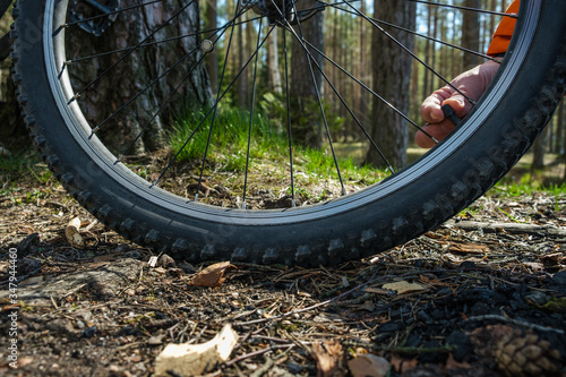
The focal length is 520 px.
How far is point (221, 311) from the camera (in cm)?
50.4
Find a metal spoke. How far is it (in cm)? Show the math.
Location: (288, 102)
Opposite edges: (283, 5), (292, 204)
Size in pixels = sqrt((292 - 283)**2 + (204 - 5)**2) = 199 px
True size ~ 25.3 cm
Distance = focal length * true size / size in pixels = 520 * 25.3 / 199 = 66.1 cm
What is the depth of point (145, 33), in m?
0.884
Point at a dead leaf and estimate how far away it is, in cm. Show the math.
Location: (466, 247)
Opposite edges: (448, 246), (488, 249)
Size in pixels = sqrt((488 - 448)**2 + (249 - 246)**2) = 40 px
True size ~ 5.0 cm
Distance = focal length * true size / size in pixels = 520 * 5.0 / 40 = 65.0 cm
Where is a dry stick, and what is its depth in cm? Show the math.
Location: (333, 299)
Opposite edges: (233, 324), (444, 270)
Size in pixels = sqrt((444 - 233)**2 + (324 - 270)**2) = 218 px
True size ~ 23.5 cm
Distance = focal length * true size / size in pixels = 520 * 23.5 / 218 = 56.1 cm
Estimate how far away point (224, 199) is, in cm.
77.2
